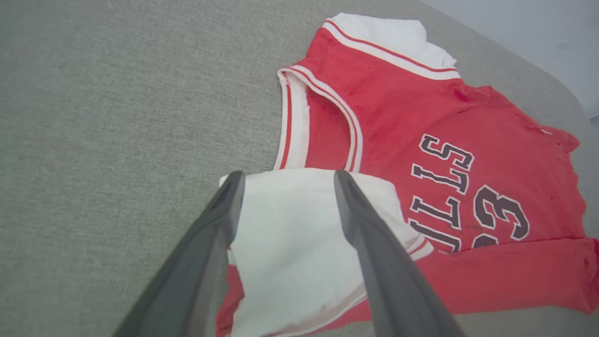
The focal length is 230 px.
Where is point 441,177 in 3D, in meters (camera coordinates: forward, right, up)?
(0.223, 0.140, -0.018)

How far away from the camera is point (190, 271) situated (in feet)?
0.199

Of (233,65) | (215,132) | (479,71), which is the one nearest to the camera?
(215,132)

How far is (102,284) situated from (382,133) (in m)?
0.228

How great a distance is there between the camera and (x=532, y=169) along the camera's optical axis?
0.905ft

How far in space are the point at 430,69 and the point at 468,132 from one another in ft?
0.275

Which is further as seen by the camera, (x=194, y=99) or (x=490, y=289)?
(x=490, y=289)

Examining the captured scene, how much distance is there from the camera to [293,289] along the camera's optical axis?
5.80 inches

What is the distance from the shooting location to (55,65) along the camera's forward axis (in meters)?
0.154

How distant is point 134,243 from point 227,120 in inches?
3.91

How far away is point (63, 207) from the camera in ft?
0.423

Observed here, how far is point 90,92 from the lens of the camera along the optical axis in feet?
0.502

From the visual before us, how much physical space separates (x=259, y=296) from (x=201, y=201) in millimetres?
71

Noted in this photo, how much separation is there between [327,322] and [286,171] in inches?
4.09

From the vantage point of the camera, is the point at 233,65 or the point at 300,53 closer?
the point at 233,65

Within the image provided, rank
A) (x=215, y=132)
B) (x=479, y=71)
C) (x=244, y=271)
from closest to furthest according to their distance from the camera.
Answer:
(x=244, y=271), (x=215, y=132), (x=479, y=71)

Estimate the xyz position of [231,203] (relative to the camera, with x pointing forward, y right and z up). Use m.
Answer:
(0.083, -0.024, -0.016)

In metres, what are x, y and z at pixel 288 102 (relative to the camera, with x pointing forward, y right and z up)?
(0.195, -0.009, 0.048)

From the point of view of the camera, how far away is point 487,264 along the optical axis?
0.211 metres

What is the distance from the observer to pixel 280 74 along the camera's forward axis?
0.670 ft

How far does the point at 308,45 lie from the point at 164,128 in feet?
0.513

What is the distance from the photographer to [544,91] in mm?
383

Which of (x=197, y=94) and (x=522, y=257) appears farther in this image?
(x=522, y=257)
